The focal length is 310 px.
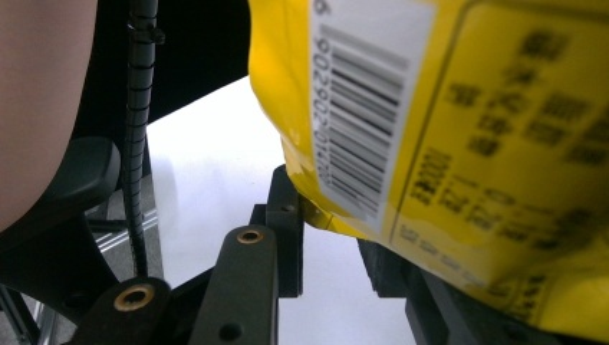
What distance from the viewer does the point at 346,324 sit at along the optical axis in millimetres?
178

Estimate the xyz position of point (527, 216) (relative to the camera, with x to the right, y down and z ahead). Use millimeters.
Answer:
(30, 6, 42)

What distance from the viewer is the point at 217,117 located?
1.181ft

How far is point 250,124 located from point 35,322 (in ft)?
3.03

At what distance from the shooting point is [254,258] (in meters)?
0.07

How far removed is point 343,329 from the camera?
176 millimetres

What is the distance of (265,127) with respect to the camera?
1.059 feet

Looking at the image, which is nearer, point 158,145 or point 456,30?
point 456,30

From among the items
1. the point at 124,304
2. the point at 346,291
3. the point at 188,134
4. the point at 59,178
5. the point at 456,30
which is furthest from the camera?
the point at 188,134

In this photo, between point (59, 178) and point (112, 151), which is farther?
point (112, 151)

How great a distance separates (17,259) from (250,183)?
215 mm

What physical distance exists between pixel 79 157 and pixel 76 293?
16.0 centimetres

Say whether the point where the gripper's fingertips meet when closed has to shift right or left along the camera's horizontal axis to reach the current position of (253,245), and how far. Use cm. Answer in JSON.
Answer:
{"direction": "left", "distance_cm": 2.0}

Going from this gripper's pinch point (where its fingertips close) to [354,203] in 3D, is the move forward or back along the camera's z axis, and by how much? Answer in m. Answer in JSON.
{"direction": "back", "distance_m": 0.048}

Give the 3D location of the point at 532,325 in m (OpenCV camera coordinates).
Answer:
(0.039, 0.026, 0.052)

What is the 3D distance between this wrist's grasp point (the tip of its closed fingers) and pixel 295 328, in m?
0.11

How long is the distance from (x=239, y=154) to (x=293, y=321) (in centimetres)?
16.9

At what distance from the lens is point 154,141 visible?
36.4cm

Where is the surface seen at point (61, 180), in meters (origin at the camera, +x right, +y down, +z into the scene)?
(-0.191, 0.007, 0.244)

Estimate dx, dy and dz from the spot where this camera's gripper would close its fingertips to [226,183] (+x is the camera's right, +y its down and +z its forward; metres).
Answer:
(-0.079, 0.004, 0.171)

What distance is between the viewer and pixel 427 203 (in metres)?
0.05

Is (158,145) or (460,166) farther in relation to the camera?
(158,145)

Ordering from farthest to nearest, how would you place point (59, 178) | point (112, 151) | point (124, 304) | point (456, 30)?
point (112, 151) > point (59, 178) > point (124, 304) > point (456, 30)

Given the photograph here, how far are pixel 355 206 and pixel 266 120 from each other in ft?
0.91

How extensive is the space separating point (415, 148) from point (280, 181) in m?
0.06

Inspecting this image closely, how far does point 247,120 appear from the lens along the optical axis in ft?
1.11

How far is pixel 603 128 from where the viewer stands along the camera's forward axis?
0.111 feet
